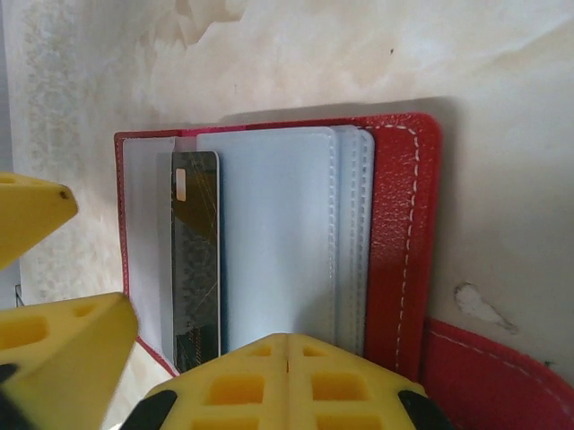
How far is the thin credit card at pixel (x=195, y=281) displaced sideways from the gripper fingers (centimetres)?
3.2 cm left
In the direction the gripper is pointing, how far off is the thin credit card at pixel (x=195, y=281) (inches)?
1.2 in
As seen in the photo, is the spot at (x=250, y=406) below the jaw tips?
yes
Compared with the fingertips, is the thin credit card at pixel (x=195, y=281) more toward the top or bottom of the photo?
top
